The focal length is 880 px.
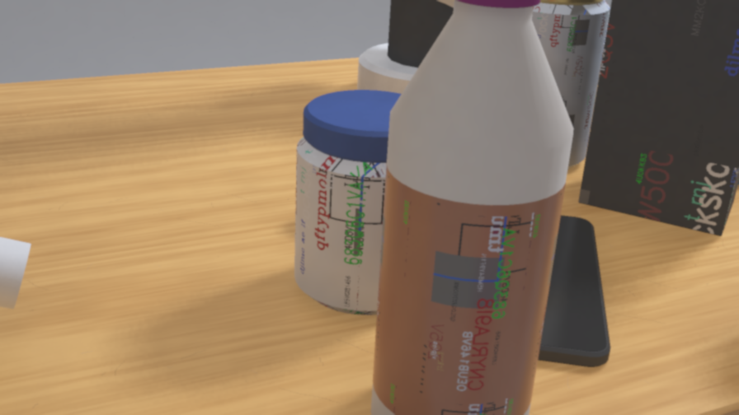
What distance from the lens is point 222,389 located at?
1.208 feet

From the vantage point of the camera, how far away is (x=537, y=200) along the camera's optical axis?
0.959ft

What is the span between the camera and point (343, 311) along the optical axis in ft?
1.399

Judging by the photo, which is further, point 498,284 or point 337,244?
point 337,244

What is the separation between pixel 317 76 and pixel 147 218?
31.6 cm

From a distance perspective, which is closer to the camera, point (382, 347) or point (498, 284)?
point (498, 284)

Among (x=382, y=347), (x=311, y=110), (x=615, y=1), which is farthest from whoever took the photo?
(x=615, y=1)

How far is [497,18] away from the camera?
0.281 metres

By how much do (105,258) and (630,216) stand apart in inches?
12.34

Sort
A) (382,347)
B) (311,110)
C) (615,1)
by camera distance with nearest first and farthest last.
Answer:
1. (382,347)
2. (311,110)
3. (615,1)

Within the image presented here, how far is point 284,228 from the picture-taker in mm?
508

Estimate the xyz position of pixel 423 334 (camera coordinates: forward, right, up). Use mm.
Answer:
(313, 19, -45)

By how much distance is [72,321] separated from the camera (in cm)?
40.9

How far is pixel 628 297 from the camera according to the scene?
45.6cm

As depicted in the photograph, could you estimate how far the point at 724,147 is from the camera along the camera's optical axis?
50.9 centimetres

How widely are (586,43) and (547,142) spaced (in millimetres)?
305

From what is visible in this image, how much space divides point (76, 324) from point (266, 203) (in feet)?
0.523

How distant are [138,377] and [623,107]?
321mm

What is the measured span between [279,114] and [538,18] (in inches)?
8.86

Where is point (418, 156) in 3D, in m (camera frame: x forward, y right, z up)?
(0.290, 0.016, 0.017)

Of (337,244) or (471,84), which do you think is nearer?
(471,84)

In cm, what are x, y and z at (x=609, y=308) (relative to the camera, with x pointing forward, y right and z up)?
(44.5, 12.1, -5.1)

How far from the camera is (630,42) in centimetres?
51.2
